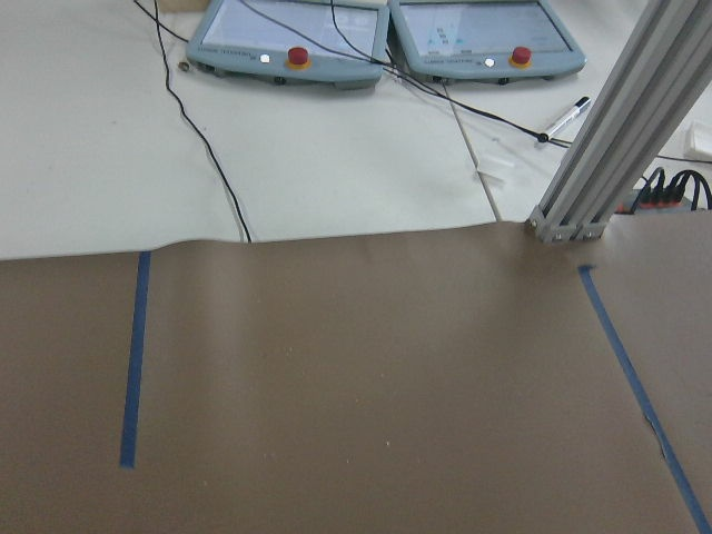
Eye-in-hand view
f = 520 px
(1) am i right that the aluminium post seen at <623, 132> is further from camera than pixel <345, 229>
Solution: Nope.
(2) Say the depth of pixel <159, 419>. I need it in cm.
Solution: It's 38.1 centimeters away.
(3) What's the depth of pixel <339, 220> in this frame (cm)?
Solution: 64.5 centimeters.
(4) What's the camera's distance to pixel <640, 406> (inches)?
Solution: 16.4 inches from the camera.
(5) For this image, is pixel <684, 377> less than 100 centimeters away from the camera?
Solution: Yep.
